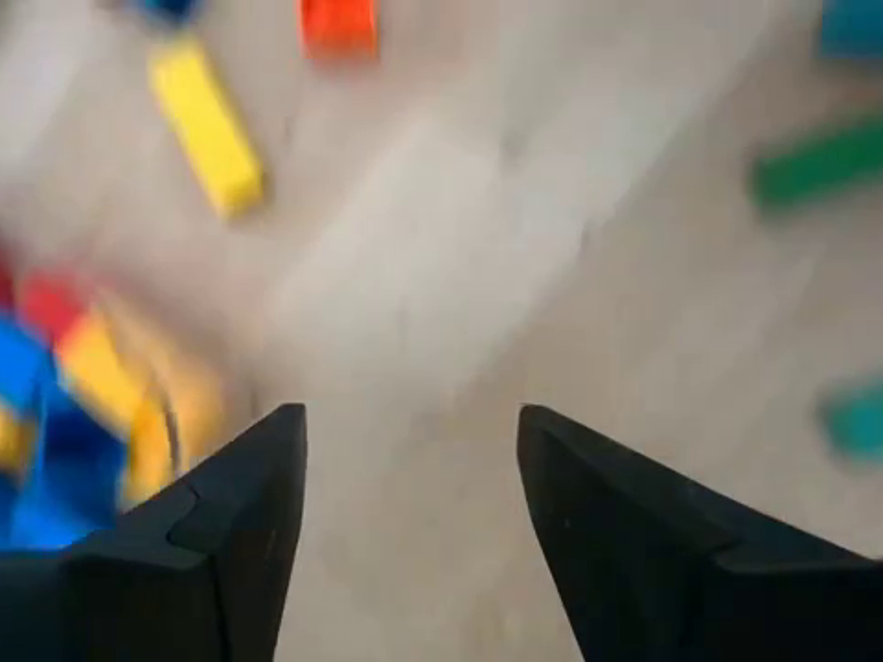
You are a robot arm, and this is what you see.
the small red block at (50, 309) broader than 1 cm yes
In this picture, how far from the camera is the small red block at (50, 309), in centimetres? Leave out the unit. 24.2
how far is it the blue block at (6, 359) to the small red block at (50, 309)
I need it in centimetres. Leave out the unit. 3.0
